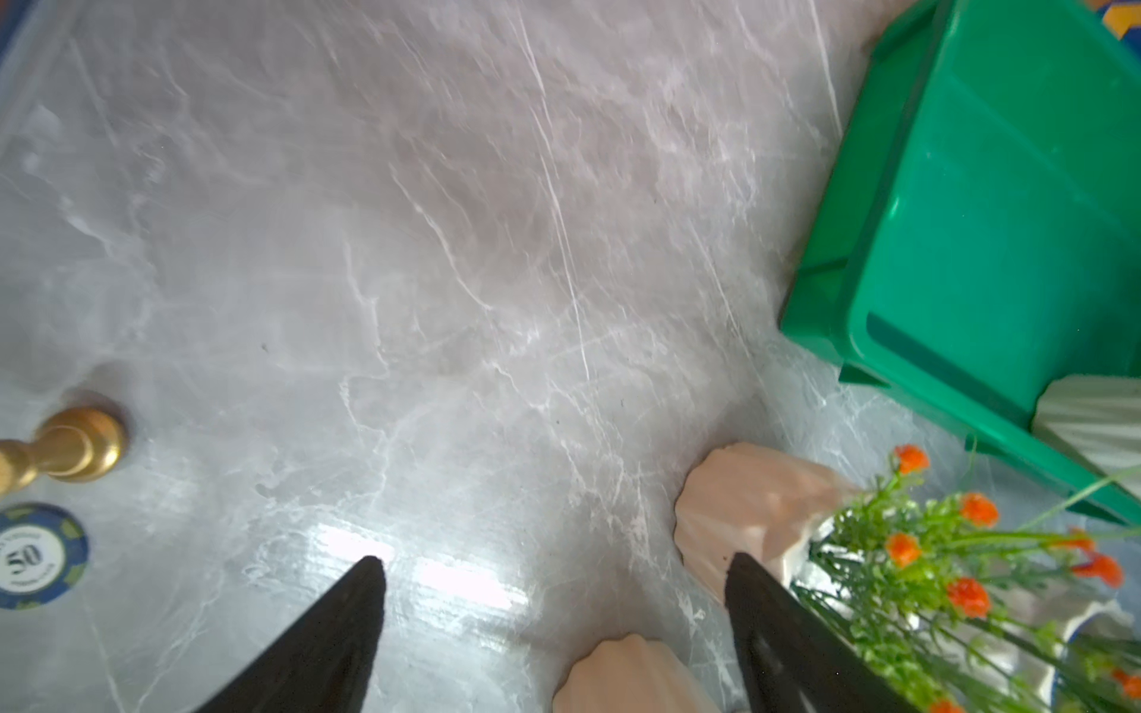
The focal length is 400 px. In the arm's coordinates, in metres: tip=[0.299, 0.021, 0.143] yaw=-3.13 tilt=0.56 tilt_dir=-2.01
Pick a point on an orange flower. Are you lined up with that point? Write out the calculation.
Orange flower: at (968, 595)
Spot straight below the gripper: (499, 456)
Offset right in the picture: about 0.108 m
Offset up in the picture: about -0.010 m
Picture right, in the arm's axes = (cos(yaw), sin(yaw)) = (cos(-3.13), sin(-3.13)) = (-1.000, -0.012)
Picture up, in the arm's axes = (-sin(yaw), cos(yaw)) = (0.012, -1.000)
Move = offset right * picture right + offset up * picture up = 0.108 * (-1.000, -0.012) + (-0.010) * (0.012, -1.000) = (-0.108, 0.009) m
New position = tip + move = (0.299, 0.021) + (-0.108, 0.009) = (0.191, 0.030) m
Distance to move = sqrt((-0.108)^2 + 0.009^2) = 0.108 m
Lined up (within 0.02 m)? 0.108 >= 0.02, so no
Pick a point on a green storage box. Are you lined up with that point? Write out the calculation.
Green storage box: at (968, 286)
Spot straight below the gripper: (499, 456)
Offset right in the picture: about 0.346 m
Offset up in the picture: about 0.099 m
Picture right, in the arm's axes = (cos(yaw), sin(yaw)) = (cos(-3.13), sin(-3.13)) = (-1.000, -0.012)
Picture up, in the arm's axes = (-sin(yaw), cos(yaw)) = (0.012, -1.000)
Move = offset right * picture right + offset up * picture up = 0.346 * (-1.000, -0.012) + 0.099 * (0.012, -1.000) = (-0.345, -0.103) m
New position = tip + move = (0.299, 0.021) + (-0.345, -0.103) = (-0.046, -0.082) m
Distance to move = sqrt((-0.345)^2 + (-0.103)^2) = 0.360 m
Lined up (within 0.02 m)? 0.360 >= 0.02, so no
